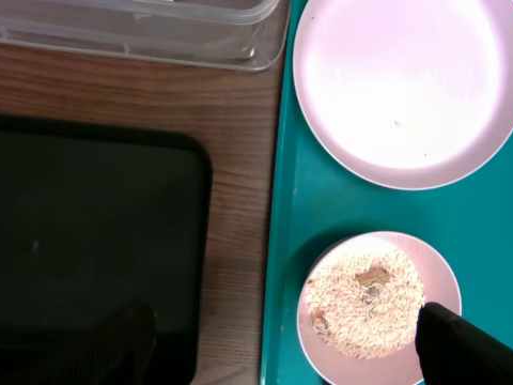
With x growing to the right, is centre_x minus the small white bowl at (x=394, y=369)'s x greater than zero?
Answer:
no
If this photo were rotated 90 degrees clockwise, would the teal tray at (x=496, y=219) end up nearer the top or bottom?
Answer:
bottom
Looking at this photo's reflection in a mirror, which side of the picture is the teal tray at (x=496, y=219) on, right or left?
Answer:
left
